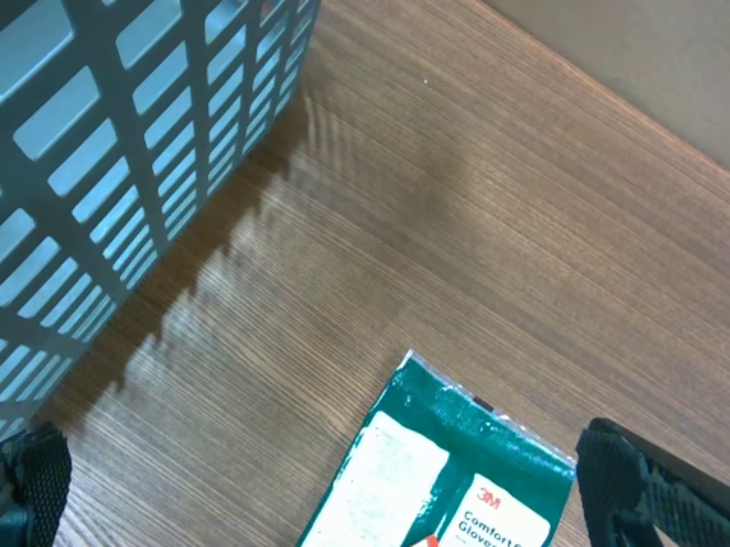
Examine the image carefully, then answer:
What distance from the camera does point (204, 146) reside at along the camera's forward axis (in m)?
0.232

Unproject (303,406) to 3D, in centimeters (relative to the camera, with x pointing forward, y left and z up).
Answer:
(31.5, 4.0, -8.6)

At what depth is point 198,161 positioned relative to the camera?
23.8 centimetres

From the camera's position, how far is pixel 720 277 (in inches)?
16.23

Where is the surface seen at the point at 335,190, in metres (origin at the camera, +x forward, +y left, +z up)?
(0.368, 0.023, 0.062)

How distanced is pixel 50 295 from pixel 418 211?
0.260m

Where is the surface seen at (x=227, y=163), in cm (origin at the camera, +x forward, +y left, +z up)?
(28.7, 8.2, 6.5)

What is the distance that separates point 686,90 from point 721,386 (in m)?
0.237

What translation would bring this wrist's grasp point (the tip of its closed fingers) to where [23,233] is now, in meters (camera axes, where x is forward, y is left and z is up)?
(0.043, 0.092, 0.046)

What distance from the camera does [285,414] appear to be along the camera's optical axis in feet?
1.022

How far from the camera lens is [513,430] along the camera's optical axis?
12.98 inches

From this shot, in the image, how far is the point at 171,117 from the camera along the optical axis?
0.181 meters

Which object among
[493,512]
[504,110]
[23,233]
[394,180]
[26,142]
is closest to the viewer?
[26,142]

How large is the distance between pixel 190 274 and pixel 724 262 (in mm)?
418

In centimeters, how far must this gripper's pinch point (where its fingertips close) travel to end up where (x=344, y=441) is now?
23.1

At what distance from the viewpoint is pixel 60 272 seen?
17.4 cm

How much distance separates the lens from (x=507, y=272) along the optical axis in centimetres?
37.5

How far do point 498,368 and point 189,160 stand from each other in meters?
0.245

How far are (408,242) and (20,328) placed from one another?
0.835 ft

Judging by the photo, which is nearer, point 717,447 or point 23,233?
point 23,233

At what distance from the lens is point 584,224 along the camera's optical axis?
1.322 ft

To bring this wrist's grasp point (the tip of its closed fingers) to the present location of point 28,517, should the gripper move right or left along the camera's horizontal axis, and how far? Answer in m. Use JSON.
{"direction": "left", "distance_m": 0.048}

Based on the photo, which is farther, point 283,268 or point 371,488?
point 283,268

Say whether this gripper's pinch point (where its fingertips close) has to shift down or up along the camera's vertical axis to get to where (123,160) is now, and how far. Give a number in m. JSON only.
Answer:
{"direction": "up", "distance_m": 0.074}

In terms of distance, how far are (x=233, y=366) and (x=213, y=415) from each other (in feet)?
0.106

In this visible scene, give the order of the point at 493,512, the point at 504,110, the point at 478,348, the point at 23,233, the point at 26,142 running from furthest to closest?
the point at 504,110 → the point at 478,348 → the point at 493,512 → the point at 23,233 → the point at 26,142

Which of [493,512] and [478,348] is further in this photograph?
[478,348]
